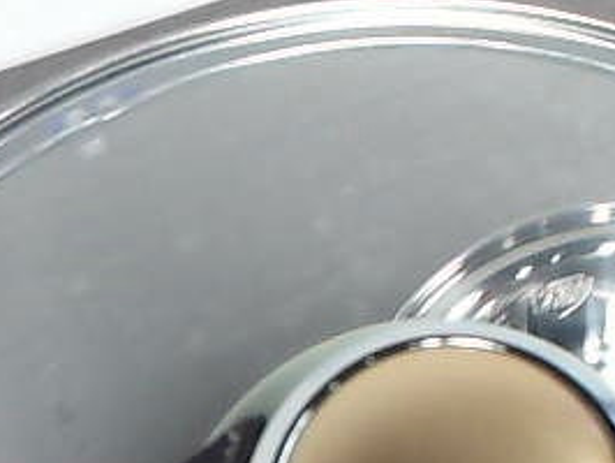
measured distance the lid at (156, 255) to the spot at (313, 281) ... 3.1 centimetres
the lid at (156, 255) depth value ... 21.1 centimetres
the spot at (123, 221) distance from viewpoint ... 21.1 centimetres
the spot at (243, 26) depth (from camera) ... 21.5 centimetres
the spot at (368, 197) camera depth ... 21.4 centimetres
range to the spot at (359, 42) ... 21.8 centimetres
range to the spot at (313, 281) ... 21.0 centimetres
